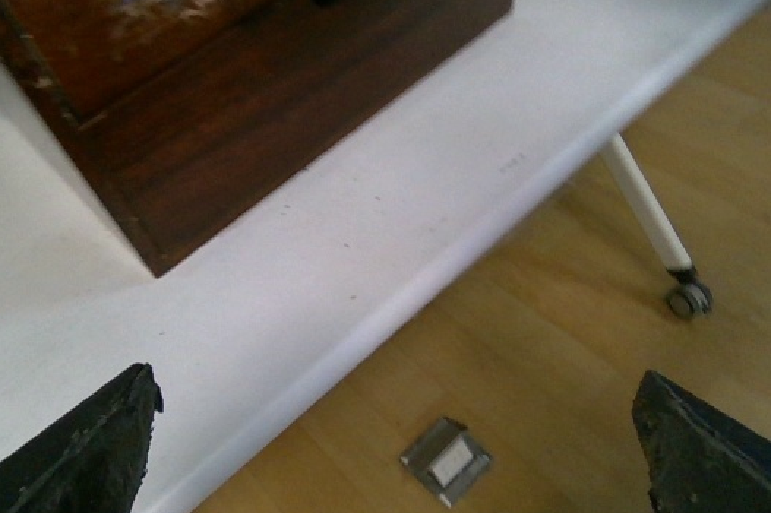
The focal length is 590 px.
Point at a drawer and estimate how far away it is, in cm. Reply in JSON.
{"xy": [72, 9], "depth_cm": 24.4}
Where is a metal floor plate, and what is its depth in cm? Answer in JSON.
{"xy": [446, 461], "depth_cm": 104.0}
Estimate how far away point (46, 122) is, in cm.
25.8
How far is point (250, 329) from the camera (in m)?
0.33
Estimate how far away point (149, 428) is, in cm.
10.0
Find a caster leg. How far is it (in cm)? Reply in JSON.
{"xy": [683, 298], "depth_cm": 114.5}
